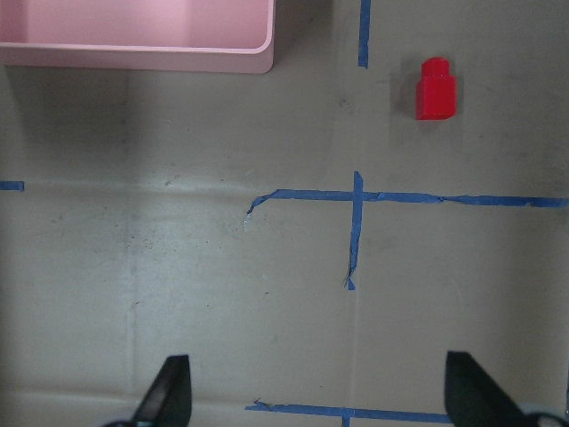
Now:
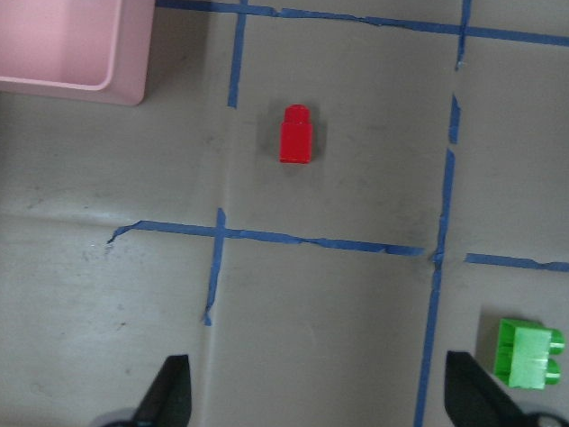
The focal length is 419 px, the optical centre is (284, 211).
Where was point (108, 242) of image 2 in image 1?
[246, 213]
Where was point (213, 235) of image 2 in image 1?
[351, 199]
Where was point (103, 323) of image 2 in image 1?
[247, 294]
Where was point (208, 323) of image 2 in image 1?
[351, 288]
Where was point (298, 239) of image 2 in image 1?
[439, 197]
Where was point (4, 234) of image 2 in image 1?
[143, 212]
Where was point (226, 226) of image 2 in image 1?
[364, 189]
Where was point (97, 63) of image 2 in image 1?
[224, 33]
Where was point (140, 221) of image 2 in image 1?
[277, 190]
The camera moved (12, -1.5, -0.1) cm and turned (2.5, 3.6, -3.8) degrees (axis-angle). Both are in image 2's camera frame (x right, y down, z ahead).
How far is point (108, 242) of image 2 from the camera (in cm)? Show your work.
In image 1: (246, 213)
Lens distortion: small
With the camera's turn undone = (246, 213) rotated by (-2.5, -3.6, 3.8) degrees = (219, 228)
Disparity in x = 219 - 108 = 111 px
Pixels from centre = 219 - 284 = -65 px
Depth = (focal length * move right - pixels from centre * move ahead) / disparity = (419 * 12 - (-65) * (-0.1)) / 111 = (5028 - 6.5) / 111 = 5021.5 / 111 = 45.2 cm
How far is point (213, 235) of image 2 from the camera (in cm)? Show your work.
In image 1: (351, 199)
Lens distortion: small
With the camera's turn undone = (351, 199) rotated by (-2.5, -3.6, 3.8) degrees = (324, 221)
Disparity in x = 324 - 213 = 111 px
Pixels from centre = 324 - 284 = 40 px
Depth = (focal length * move right - pixels from centre * move ahead) / disparity = (419 * 12 - 40 * (-0.1)) / 111 = (5028 - (-4)) / 111 = 5032 / 111 = 45.3 cm
